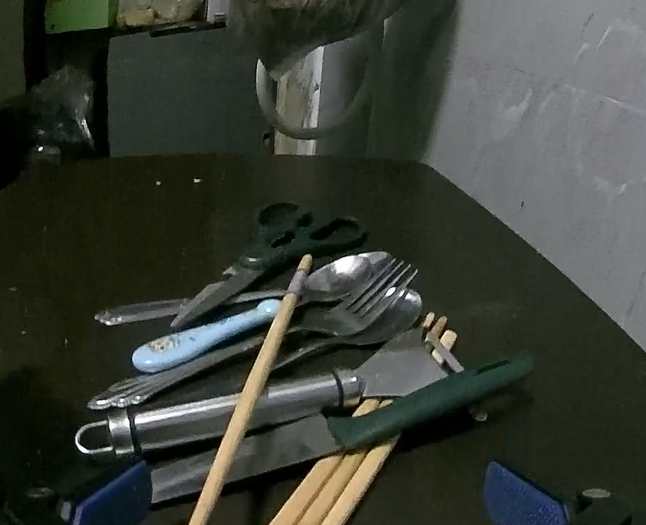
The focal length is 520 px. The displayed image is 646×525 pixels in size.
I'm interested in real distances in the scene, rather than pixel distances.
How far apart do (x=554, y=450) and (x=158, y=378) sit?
0.187 metres

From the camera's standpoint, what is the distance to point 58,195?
1.527 ft

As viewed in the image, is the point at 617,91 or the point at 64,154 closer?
the point at 617,91

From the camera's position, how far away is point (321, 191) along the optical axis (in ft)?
1.670

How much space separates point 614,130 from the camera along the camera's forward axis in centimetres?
32.6

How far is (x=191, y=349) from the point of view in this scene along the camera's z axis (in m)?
0.241

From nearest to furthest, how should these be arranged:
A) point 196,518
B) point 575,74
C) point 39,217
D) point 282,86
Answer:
point 196,518 → point 575,74 → point 39,217 → point 282,86

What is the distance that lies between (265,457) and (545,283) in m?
0.271

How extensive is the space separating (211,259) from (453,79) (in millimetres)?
380

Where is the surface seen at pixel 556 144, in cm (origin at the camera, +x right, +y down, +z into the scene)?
(19.2, -10.3, 39.6)

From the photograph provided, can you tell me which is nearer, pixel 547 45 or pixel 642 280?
pixel 642 280

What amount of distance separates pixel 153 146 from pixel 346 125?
22.02 inches

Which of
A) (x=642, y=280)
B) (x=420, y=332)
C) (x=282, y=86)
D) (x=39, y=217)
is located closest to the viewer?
(x=420, y=332)

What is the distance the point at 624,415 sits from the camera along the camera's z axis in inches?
9.29

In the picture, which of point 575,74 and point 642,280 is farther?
point 575,74

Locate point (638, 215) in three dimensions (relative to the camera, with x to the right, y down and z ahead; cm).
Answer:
(21.3, -3.9, 30.7)

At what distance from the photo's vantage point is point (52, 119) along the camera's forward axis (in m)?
1.584

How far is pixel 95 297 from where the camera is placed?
29.7 centimetres

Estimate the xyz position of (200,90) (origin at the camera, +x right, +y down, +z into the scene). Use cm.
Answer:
(-27.9, -40.6, 114.5)

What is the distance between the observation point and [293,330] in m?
0.272

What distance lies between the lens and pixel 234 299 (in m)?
0.298

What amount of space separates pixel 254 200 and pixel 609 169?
0.976 feet

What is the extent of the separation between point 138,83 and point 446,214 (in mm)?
897
